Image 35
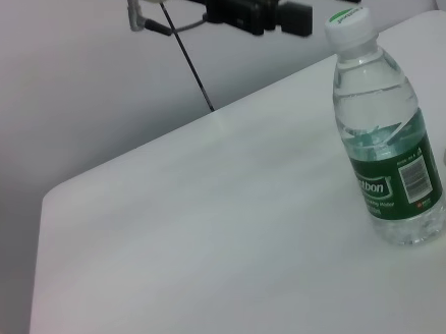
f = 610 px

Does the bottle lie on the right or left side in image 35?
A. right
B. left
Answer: A. right
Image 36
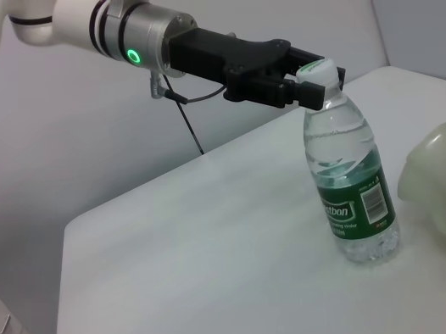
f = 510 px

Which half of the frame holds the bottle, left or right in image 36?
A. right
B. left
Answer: A. right
